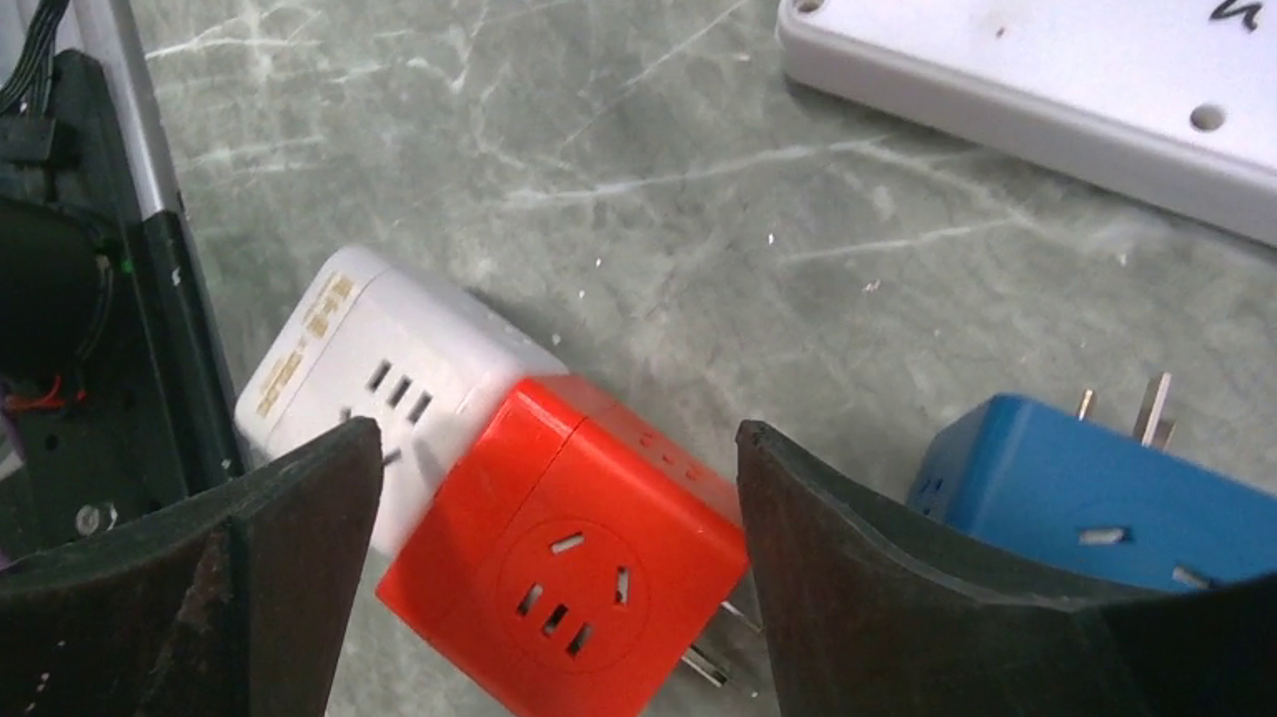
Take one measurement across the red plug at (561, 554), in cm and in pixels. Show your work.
Real size ≈ 5.8 cm
Edges: (450, 472), (687, 648)
Apparent size = √((687 − 450)² + (648 − 472)²) = 295 px
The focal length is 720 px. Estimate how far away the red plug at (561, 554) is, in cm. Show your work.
Depth = focal length × real size ÷ apparent size = 720 × 5.8 ÷ 295 = 14.2 cm
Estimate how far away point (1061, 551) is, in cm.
11.9
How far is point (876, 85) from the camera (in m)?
0.179
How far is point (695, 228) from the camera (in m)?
0.209
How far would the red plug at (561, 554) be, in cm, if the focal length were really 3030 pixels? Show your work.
Depth = focal length × real size ÷ apparent size = 3030 × 5.8 ÷ 295 = 59.6 cm
